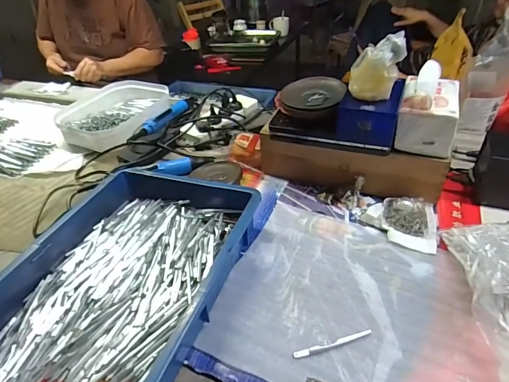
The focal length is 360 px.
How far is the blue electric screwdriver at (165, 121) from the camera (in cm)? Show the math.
Edges: (127, 140), (194, 97)
Physical size across the view ≈ 20.2 cm
Size in pixels = √((194 − 127)² + (140 − 97)²) = 80 px
Depth = focal length × physical size ÷ size in pixels = 360 × 20.2 ÷ 80 = 90.9 cm
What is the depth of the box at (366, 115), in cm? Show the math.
Edges: (338, 139), (404, 80)
Physical size across the view ≈ 15.2 cm
Size in pixels = √((404 − 338)² + (139 − 80)²) = 89 px
Depth = focal length × physical size ÷ size in pixels = 360 × 15.2 ÷ 89 = 61.5 cm
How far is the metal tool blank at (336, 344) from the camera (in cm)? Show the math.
Edges: (293, 356), (371, 332)
Physical size across the view ≈ 10.3 cm
Size in pixels = √((371 − 293)² + (356 − 332)²) = 82 px
Depth = focal length × physical size ÷ size in pixels = 360 × 10.3 ÷ 82 = 45.2 cm
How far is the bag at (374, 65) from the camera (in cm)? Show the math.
Edges: (392, 33), (366, 101)
Physical size across the view ≈ 11.2 cm
Size in pixels = √((392 − 366)² + (101 − 33)²) = 73 px
Depth = focal length × physical size ÷ size in pixels = 360 × 11.2 ÷ 73 = 55.2 cm
